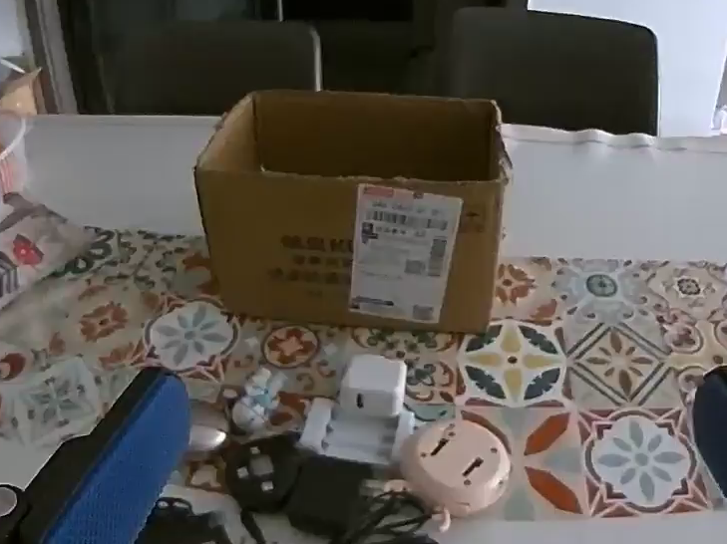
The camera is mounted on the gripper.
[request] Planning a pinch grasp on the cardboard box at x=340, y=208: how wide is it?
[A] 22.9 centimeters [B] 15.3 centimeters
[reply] [A] 22.9 centimeters
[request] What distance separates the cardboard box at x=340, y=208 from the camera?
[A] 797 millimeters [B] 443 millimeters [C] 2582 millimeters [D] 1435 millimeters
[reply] [B] 443 millimeters
